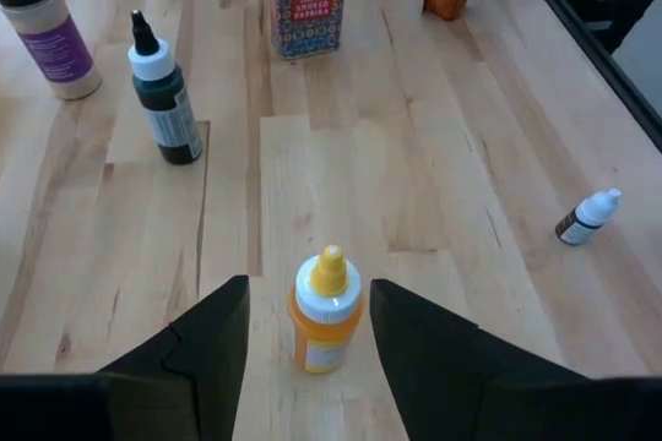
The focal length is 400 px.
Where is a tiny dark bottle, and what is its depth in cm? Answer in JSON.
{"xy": [587, 219], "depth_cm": 25.1}
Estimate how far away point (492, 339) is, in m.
0.070
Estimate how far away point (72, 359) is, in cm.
24.4
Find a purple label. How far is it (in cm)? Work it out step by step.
Location: (50, 45)
Opposite edges: (37, 62), (82, 40)
Size in pixels = √((82 − 37)² + (62 − 40)²) = 50 px
Actual size ≈ 4.3 cm
Depth = focal length × actual size / size in pixels = 400 × 4.3 / 50 = 34.4 cm
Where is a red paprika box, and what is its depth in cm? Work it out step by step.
Location: (305, 25)
Opposite edges: (271, 30), (340, 30)
Size in pixels = 340 − 271 = 69 px
Actual size ≈ 6.7 cm
Depth = focal length × actual size / size in pixels = 400 × 6.7 / 69 = 38.8 cm
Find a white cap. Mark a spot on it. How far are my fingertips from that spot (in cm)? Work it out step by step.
Where the fingertips would meet: pixel (311, 293), depth ≈ 11.0 cm
White cap: pixel (151, 63), depth ≈ 25.3 cm
Forward = object depth − fingertip depth = 25.3 − 11.0 = 14.3 cm
Right of the fingertips ≈ -8.9 cm
Down from the fingertips ≈ -12.2 cm
Straight-line distance = √(forward² + right² + down²) = √(14.3² + (-8.9)² + (-12.2)²) = 20.8 cm
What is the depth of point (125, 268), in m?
0.277
